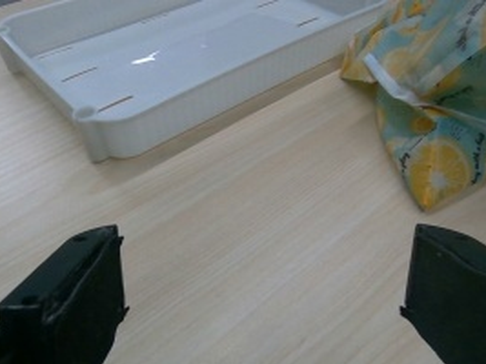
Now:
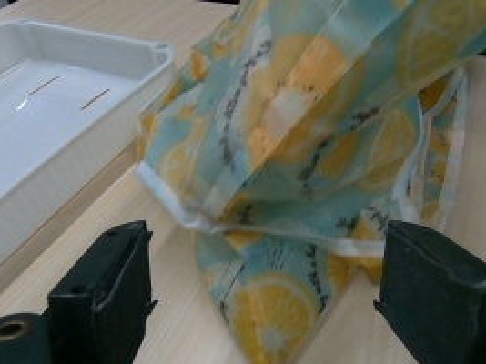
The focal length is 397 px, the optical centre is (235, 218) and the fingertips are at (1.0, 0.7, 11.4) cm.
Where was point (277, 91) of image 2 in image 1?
out of view
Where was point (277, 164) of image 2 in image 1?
out of view
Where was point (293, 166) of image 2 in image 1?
out of view
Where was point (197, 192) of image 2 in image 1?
[418, 71]
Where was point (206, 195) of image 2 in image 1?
[426, 73]
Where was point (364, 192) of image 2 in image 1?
out of view
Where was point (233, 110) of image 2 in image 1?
[479, 9]
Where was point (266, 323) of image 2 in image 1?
[438, 169]
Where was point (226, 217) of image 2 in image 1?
[432, 94]
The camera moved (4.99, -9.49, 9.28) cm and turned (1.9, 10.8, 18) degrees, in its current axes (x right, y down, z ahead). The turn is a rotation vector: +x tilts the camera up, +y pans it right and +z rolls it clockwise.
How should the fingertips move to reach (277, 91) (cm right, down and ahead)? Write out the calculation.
Match in image 1: out of view, so can't triangulate
Depth ≈ 12.4 cm
Right of the camera = (x - centre x) × depth / focal length = (277 - 235) × 12.4 / 397 = 1.3 cm
Down from the camera = (y - centre y) × depth / focal length = (91 - 218) × 12.4 / 397 = -4.0 cm
Offset = (right, down, depth) - fingertips = (1.3, -4.0, 12.4) - (1.0, 0.7, 11.4) = (0.3, -4.7, 1.0) cm
Between the fingers? no
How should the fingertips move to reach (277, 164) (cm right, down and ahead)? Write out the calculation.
Match in image 1: out of view, so can't triangulate
Depth ≈ 13.4 cm
Right of the camera = (x - centre x) × depth / focal length = (277 - 235) × 13.4 / 397 = 1.4 cm
Down from the camera = (y - centre y) × depth / focal length = (164 - 218) × 13.4 / 397 = -1.8 cm
Offset = (right, down, depth) - fingertips = (1.4, -1.8, 13.4) - (1.0, 0.7, 11.4) = (0.4, -2.5, 2.0) cm
Between the fingers? no
